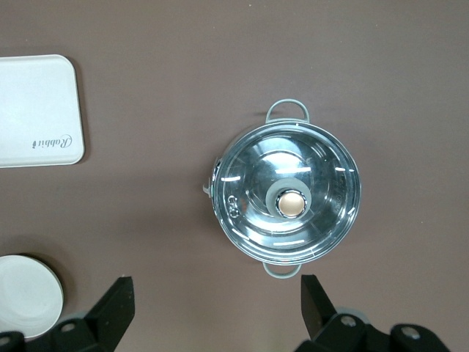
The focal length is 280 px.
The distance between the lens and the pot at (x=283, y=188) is 16.5 inches.
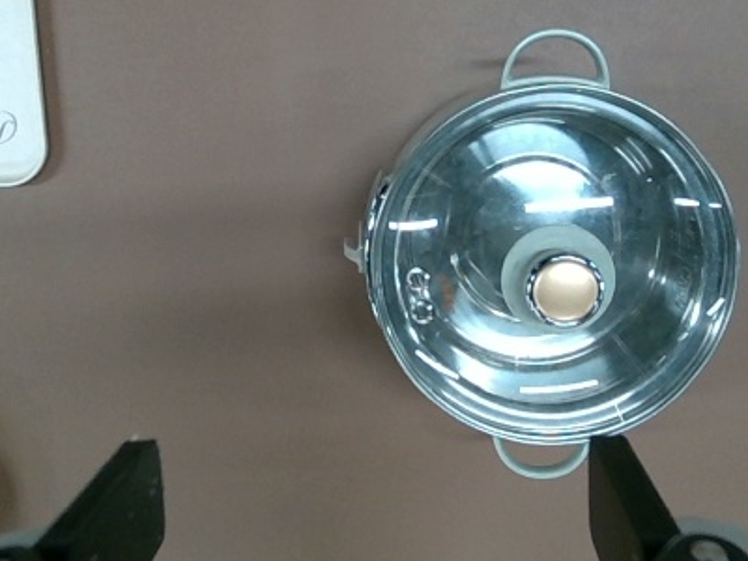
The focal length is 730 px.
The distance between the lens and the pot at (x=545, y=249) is 17.1 inches.
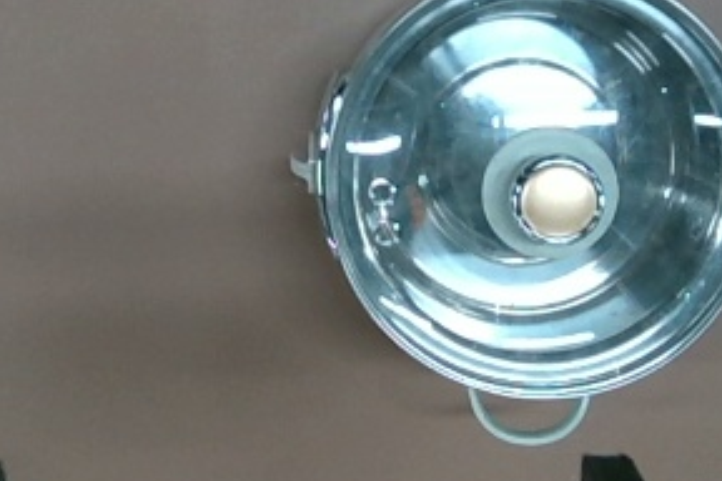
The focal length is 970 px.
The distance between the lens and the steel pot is 18.9 inches.
